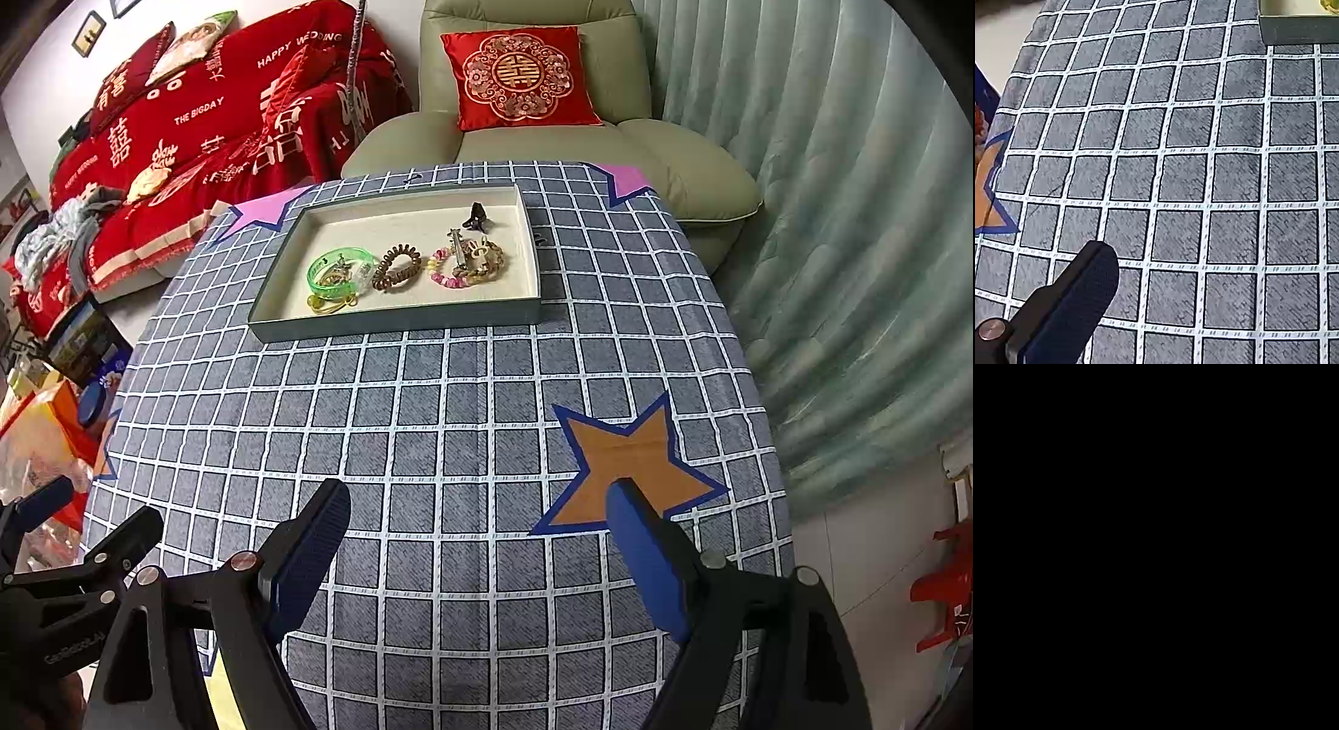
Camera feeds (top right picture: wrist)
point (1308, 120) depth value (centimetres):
27.4
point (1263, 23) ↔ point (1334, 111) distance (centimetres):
9.1
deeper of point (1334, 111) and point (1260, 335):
point (1334, 111)
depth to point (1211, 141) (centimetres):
29.4
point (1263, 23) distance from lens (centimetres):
29.1
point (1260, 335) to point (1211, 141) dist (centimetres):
14.3
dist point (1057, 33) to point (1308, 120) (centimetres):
28.5
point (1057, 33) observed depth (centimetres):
40.9
